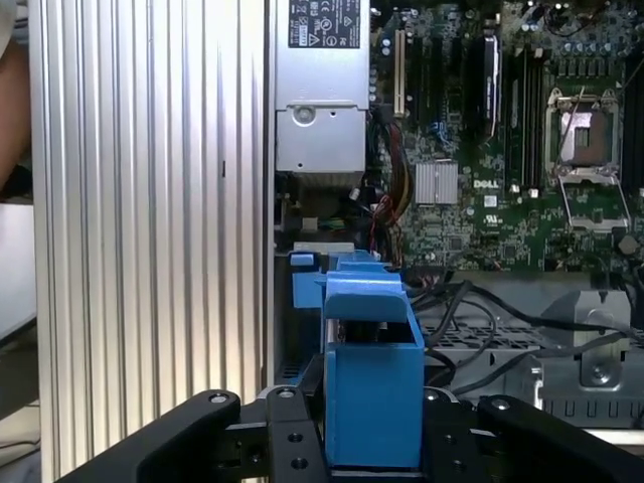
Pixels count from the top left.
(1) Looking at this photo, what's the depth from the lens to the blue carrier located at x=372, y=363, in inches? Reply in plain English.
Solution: In this image, the depth of the blue carrier located at x=372, y=363 is roughly 4.0 in.
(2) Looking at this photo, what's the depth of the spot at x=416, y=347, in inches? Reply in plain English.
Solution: In this image, the depth of the spot at x=416, y=347 is roughly 4.0 in.
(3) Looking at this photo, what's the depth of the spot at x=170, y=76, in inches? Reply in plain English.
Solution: In this image, the depth of the spot at x=170, y=76 is roughly 17.1 in.
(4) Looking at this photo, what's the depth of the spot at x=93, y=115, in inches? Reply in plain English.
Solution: In this image, the depth of the spot at x=93, y=115 is roughly 17.1 in.
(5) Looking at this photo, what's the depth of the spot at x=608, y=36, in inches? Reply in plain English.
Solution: In this image, the depth of the spot at x=608, y=36 is roughly 16.3 in.
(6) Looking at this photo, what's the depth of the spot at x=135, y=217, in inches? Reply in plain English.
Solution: In this image, the depth of the spot at x=135, y=217 is roughly 17.2 in.
